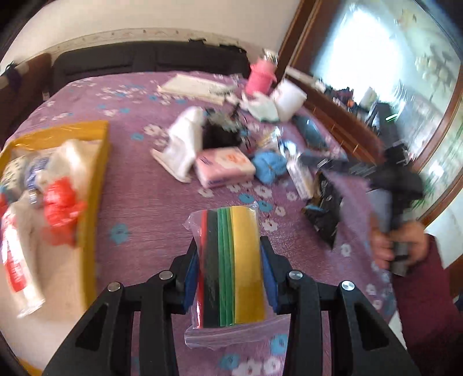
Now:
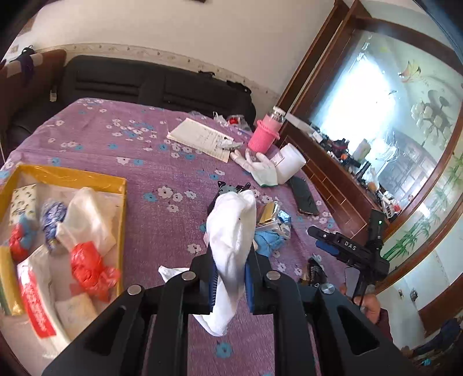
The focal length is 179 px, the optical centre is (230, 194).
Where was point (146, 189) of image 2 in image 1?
[133, 130]
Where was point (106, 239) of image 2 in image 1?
[83, 176]
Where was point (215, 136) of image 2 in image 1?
[208, 85]
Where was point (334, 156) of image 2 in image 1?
[340, 102]
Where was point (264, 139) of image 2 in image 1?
[261, 82]
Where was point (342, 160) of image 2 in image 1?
[349, 107]
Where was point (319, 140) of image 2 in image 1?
[322, 90]
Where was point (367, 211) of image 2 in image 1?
[382, 157]
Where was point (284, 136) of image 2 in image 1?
hidden
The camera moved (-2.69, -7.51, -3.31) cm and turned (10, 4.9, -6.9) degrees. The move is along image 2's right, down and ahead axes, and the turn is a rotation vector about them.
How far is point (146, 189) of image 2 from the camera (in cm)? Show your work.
In image 1: (133, 130)
Lens distortion: too large to triangulate
Depth by eye ~ 29.6 cm
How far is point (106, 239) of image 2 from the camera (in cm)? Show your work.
In image 1: (83, 176)
Lens distortion: too large to triangulate
Depth by eye ~ 17.7 cm
